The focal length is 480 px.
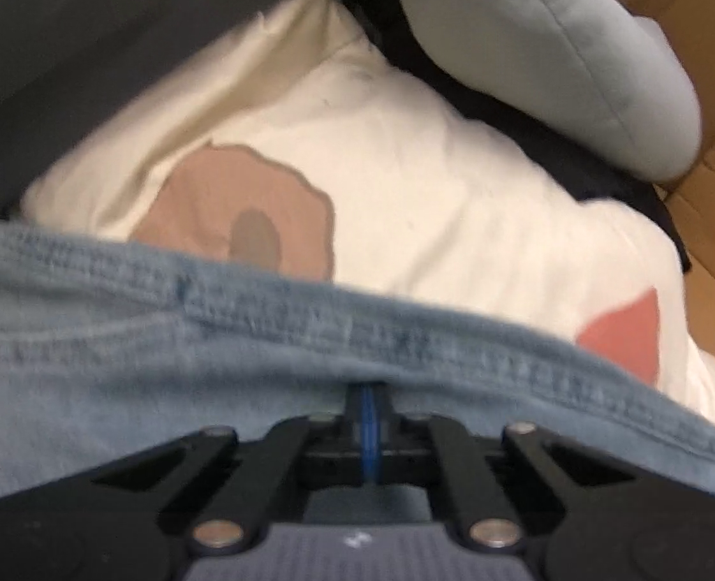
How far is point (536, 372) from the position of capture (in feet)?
0.430

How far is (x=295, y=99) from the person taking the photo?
17.0 centimetres

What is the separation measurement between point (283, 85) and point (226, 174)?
0.052 m

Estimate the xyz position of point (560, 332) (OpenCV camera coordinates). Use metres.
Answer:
(0.064, 0.014, 0.139)

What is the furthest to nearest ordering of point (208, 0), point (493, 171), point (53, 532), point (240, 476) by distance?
point (493, 171)
point (208, 0)
point (240, 476)
point (53, 532)

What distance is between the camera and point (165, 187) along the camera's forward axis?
0.141 metres

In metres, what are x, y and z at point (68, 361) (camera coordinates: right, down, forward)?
(-0.083, 0.021, 0.116)

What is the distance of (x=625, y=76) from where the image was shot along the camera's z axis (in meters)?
0.147

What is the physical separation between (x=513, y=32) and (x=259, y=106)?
10.2 cm

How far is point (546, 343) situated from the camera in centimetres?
13.3

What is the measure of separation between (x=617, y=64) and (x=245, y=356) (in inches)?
6.59

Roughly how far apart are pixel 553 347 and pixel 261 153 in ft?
0.368

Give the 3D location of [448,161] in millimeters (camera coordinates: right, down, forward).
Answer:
(33, -47, 164)

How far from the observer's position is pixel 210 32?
0.482 ft

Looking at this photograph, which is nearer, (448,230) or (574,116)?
(448,230)

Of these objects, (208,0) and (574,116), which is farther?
(574,116)

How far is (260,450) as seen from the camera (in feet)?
0.286

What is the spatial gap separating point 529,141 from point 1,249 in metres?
0.209

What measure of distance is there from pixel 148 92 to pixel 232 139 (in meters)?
0.037

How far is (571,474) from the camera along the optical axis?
7.8 centimetres

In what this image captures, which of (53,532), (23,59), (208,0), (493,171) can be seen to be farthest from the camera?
(493,171)

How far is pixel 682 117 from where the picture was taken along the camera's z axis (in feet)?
0.512

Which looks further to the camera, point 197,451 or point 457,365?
point 457,365
